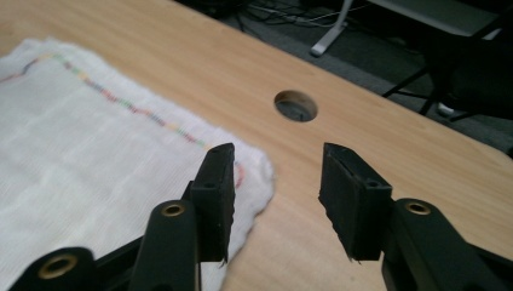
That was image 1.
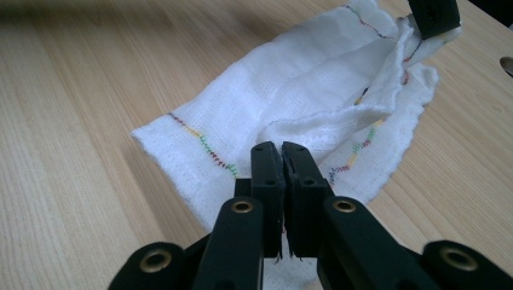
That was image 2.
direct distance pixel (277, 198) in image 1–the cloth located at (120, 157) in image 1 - 134 mm
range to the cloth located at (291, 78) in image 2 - 214 mm
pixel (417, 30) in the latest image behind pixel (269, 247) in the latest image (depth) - 125 mm
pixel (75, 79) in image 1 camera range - 257 mm
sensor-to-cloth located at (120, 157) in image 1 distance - 216 mm
